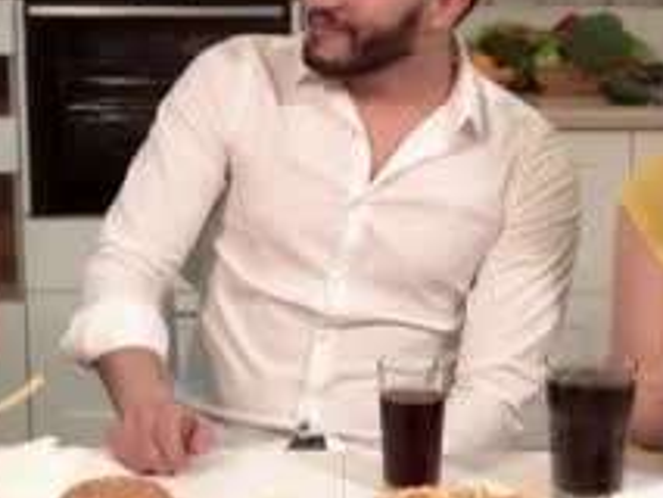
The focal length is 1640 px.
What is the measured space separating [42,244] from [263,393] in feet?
5.12

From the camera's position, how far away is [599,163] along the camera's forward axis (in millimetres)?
3513

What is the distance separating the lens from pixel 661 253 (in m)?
1.83

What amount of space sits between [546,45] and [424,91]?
1.69 meters

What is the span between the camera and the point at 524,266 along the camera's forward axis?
6.77 ft

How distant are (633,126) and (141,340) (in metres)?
1.84

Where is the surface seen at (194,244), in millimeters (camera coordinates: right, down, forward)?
(-184, -6, 2212)

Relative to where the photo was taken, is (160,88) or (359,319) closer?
(359,319)

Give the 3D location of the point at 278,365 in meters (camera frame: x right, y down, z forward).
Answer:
(-0.07, 0.15, 2.18)

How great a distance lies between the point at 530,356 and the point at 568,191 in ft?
0.75

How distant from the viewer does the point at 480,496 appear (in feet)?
4.56

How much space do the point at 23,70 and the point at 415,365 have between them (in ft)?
7.36

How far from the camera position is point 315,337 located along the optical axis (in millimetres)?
2151

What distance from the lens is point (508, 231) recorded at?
2095 millimetres

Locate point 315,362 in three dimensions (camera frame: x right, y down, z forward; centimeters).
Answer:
(-2, 15, 215)

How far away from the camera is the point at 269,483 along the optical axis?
1551 mm

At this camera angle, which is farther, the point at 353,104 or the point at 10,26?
the point at 10,26

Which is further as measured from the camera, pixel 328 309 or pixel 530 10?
pixel 530 10

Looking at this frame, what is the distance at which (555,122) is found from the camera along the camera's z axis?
3.49 metres

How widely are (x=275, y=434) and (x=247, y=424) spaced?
0.07 meters

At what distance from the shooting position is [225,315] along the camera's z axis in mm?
2217
